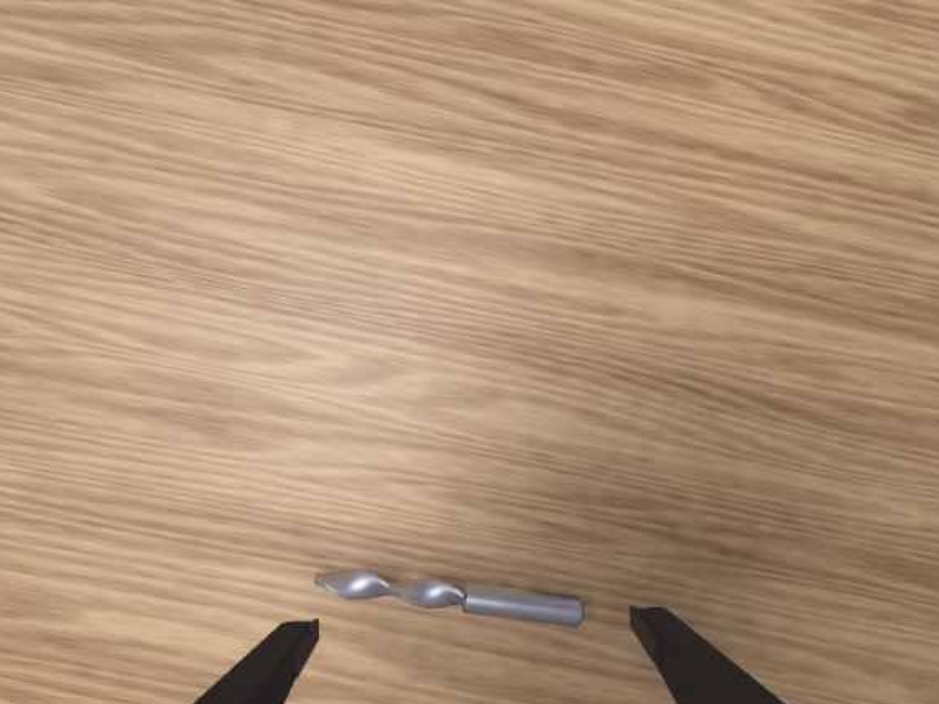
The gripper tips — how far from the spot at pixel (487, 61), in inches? 6.1 in
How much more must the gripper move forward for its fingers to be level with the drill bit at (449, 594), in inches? 1.3 in
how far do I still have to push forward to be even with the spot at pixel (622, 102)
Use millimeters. 43 mm
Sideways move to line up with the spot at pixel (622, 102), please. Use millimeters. 44 mm to the right
